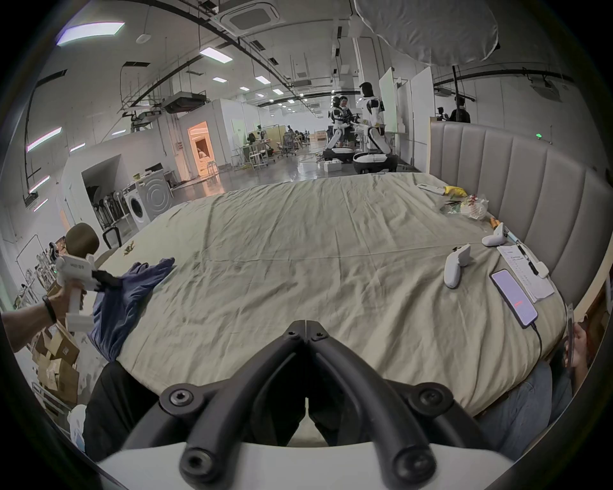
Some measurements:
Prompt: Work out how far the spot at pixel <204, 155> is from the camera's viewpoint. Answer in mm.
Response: Roughly 6212 mm.

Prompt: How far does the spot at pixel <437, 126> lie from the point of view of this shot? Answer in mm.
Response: About 703 mm.

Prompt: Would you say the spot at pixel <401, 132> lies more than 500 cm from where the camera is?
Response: No.

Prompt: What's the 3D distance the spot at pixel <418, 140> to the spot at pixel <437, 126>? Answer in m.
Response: Best guess: 2.421 m.

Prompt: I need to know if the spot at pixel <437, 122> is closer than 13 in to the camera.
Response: No.

